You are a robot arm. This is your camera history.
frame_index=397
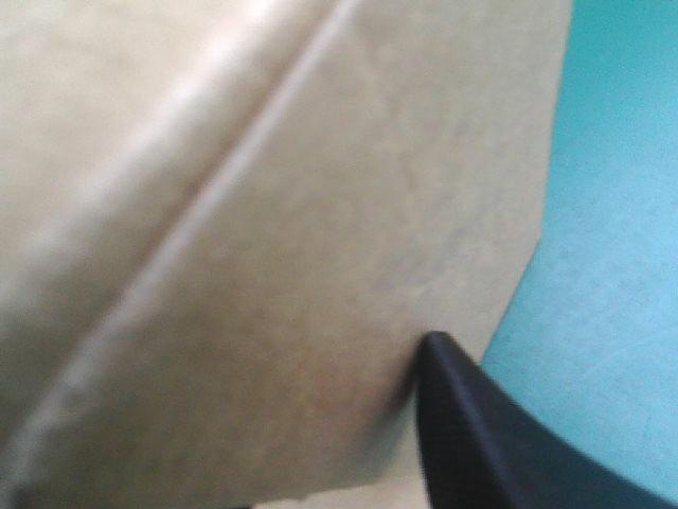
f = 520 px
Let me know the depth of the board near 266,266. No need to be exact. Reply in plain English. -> The board near 266,266 lies at roughly 2 inches from the camera.
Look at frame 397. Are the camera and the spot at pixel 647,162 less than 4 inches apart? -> no
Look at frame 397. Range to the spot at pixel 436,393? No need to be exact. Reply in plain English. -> The range from the camera to the spot at pixel 436,393 is 4 inches.
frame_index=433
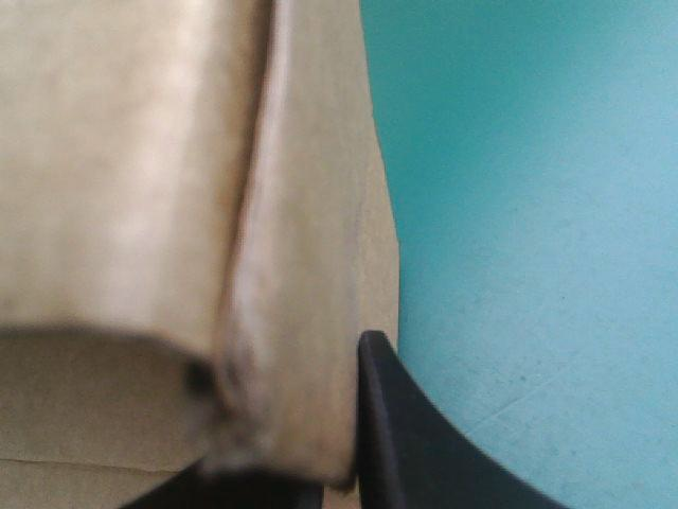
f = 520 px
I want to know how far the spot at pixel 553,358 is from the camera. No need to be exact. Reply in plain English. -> In camera coordinates, the spot at pixel 553,358 has a depth of 9 inches.
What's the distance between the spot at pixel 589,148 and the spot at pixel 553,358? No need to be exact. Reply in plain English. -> The spot at pixel 589,148 and the spot at pixel 553,358 are 4 inches apart.
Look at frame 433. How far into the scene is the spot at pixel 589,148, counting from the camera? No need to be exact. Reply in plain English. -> From the lens, the spot at pixel 589,148 is about 10 inches away.
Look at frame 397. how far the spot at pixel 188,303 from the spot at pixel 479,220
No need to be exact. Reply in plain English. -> The Euclidean distance from the spot at pixel 188,303 to the spot at pixel 479,220 measures 3 inches.
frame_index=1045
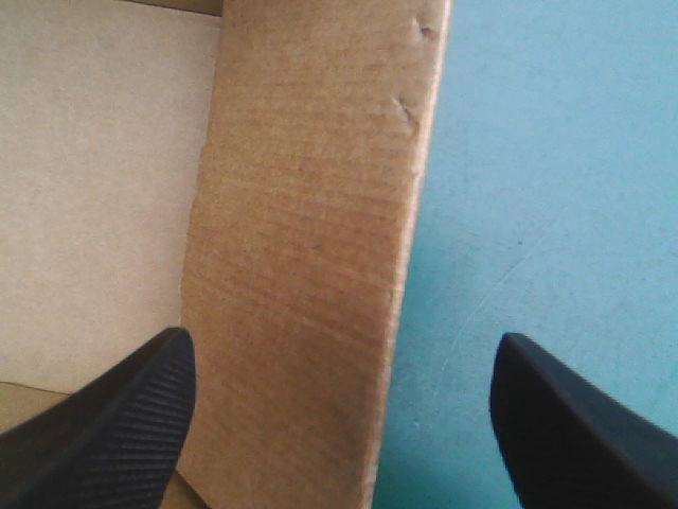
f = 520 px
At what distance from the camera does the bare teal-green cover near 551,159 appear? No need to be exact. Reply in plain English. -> From the look of it, the bare teal-green cover near 551,159 is 9 inches from the camera.
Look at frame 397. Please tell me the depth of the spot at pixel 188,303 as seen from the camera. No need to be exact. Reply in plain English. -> From where the picture was taken, the spot at pixel 188,303 is about 2 inches away.
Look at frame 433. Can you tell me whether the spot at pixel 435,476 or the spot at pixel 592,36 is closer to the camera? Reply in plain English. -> From the camera's viewpoint, the closer of the spot at pixel 435,476 and the spot at pixel 592,36 is the spot at pixel 435,476.
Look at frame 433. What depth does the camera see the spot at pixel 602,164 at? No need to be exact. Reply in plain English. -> The spot at pixel 602,164 lies at roughly 10 inches from the camera.
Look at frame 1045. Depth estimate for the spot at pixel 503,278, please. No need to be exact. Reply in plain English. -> The camera sees the spot at pixel 503,278 at a depth of 9 inches.
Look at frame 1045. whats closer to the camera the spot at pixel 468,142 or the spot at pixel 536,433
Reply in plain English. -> Weighing the spot at pixel 468,142 against the spot at pixel 536,433 for camera distance, the nearer is the spot at pixel 536,433.
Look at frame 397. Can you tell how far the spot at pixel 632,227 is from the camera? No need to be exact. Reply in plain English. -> Seen from the camera, the spot at pixel 632,227 lies at a depth of 8 inches.
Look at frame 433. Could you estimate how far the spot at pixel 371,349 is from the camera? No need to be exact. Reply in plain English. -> The spot at pixel 371,349 has a depth from the camera of 4 inches.
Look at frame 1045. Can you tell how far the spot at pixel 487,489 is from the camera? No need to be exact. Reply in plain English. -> The spot at pixel 487,489 sits 9 inches from the camera.
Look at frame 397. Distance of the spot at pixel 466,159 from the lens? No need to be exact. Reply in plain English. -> The range from the camera to the spot at pixel 466,159 is 3 inches.
